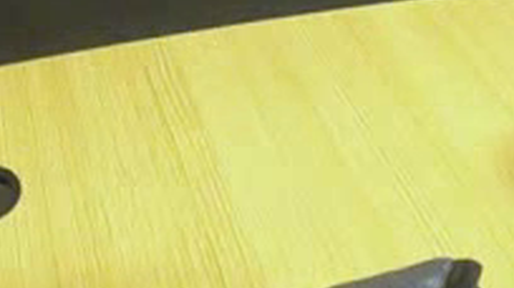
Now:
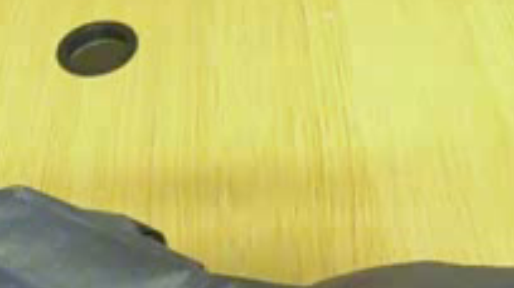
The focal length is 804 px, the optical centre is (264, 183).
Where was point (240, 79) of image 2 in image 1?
[126, 207]
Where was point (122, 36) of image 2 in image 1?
[3, 179]
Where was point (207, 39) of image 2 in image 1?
[86, 172]
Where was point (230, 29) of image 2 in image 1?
[105, 159]
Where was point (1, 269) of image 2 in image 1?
out of view
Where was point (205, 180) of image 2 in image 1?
out of view
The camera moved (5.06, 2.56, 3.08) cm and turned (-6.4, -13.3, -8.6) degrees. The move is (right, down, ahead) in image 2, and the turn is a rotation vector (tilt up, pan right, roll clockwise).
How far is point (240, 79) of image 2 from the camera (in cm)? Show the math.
Same point in image 1: (126, 207)
Lens distortion: too large to triangulate
Estimated depth ≈ 51.4 cm
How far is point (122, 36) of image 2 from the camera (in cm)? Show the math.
Same point in image 1: (3, 179)
Lens distortion: too large to triangulate
Estimated depth ≈ 54.6 cm
